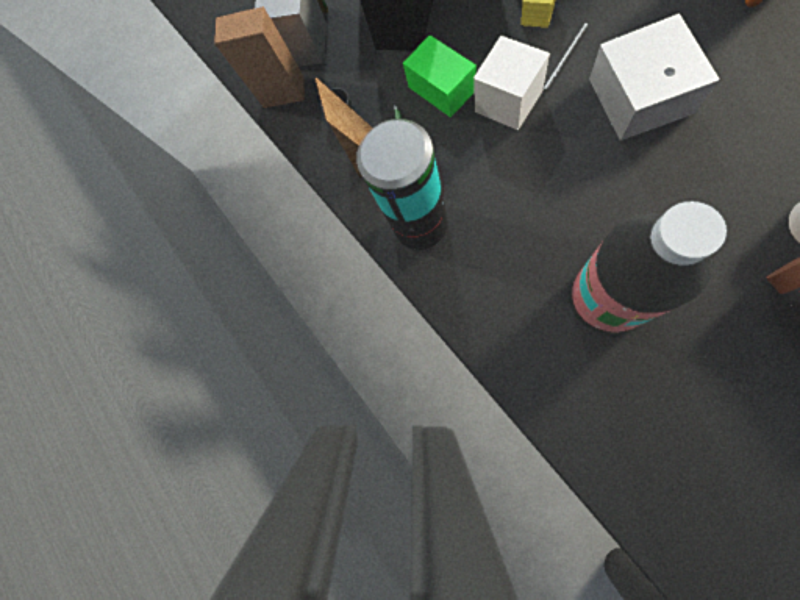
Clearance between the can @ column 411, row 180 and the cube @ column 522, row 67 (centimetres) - 10 cm
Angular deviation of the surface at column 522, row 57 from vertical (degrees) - 90 deg
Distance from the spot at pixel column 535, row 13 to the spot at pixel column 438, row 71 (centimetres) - 12 cm
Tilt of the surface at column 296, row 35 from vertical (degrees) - 0 deg
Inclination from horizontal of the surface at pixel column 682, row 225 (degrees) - 0 deg
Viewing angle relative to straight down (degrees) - 17 deg
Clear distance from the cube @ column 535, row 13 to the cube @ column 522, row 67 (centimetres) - 6 cm
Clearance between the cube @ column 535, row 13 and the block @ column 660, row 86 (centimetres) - 8 cm
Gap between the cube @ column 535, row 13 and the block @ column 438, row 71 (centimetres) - 8 cm
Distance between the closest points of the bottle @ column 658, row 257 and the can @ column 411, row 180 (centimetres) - 12 cm
